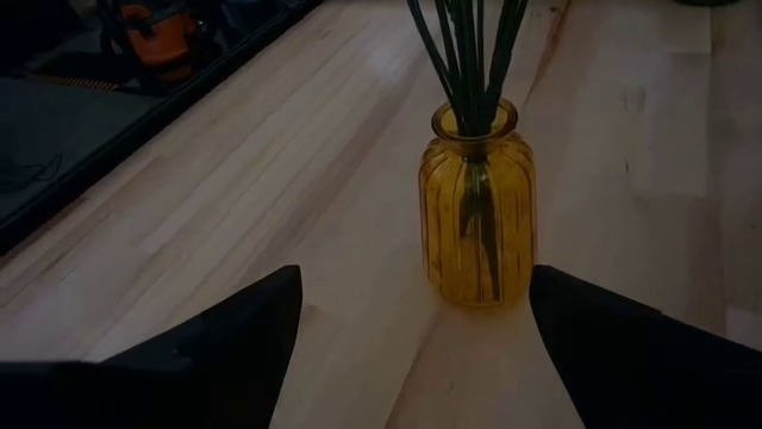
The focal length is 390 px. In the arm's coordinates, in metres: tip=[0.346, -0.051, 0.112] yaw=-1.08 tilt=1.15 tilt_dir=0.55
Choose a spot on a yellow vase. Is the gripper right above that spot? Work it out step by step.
Yellow vase: at (478, 204)
Spot straight below the gripper: (436, 424)
Offset right in the picture ≈ 0.029 m
Offset up in the picture ≈ 0.069 m
Picture right, in the arm's axes = (cos(yaw), sin(yaw)) = (cos(-1.08), sin(-1.08)) = (0.471, -0.882)
Picture up, in the arm's axes = (-sin(yaw), cos(yaw)) = (0.882, 0.471)
Move = offset right × picture right + offset up × picture up = 0.029 × (0.471, -0.882) + 0.069 × (0.882, 0.471) = (0.075, 0.007) m
Target = tip + move = (0.346, -0.051) + (0.075, 0.007) = (0.421, -0.044) m
Distance to move = √(0.075² + 0.007²) = 0.075 m
Lined up (within 0.02 m)? 0.075 ≥ 0.02, so no
